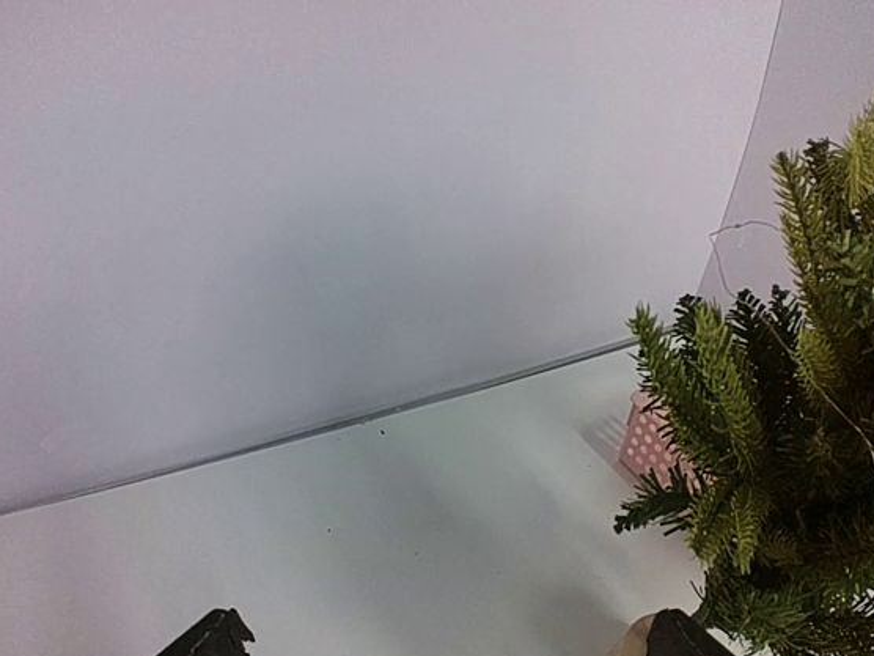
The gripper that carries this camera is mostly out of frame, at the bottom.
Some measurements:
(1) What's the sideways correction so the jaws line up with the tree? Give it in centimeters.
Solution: 12.7 right
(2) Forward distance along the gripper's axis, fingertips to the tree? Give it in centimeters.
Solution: 8.2
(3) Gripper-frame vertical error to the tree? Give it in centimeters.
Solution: 0.9 up
